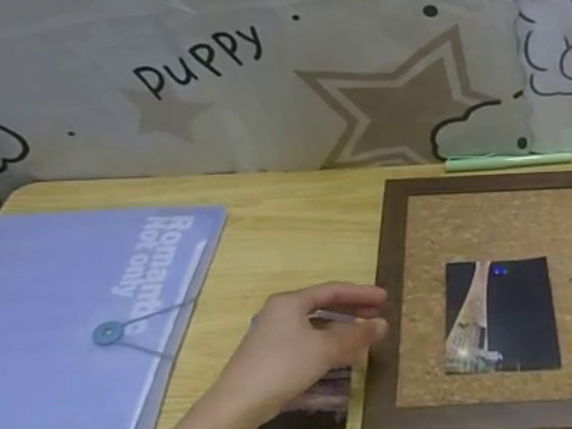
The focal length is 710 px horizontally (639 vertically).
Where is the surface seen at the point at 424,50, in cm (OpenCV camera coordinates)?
(12.6, -17.1, 65.6)

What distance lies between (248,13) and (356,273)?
0.279m

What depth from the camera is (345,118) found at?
73.5 centimetres

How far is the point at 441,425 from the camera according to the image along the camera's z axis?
54.7 cm

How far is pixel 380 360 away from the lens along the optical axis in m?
0.592

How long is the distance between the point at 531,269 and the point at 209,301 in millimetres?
292

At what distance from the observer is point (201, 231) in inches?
29.98

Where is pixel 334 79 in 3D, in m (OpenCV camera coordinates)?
(0.044, -0.146, 0.697)

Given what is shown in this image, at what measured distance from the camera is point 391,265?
2.178ft

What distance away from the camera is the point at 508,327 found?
1.917ft

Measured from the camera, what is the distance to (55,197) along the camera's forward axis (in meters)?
0.873

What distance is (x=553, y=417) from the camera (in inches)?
20.60

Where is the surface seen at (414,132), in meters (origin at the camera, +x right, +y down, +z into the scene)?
(0.130, -0.095, 0.740)

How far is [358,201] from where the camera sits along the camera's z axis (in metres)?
0.744
